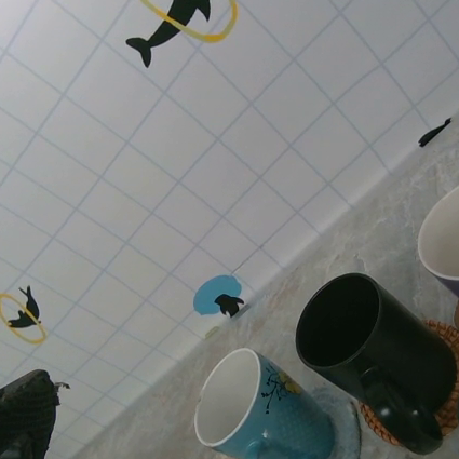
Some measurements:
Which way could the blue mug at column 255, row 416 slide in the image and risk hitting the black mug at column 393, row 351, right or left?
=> right
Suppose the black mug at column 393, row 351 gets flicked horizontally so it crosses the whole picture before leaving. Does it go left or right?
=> left
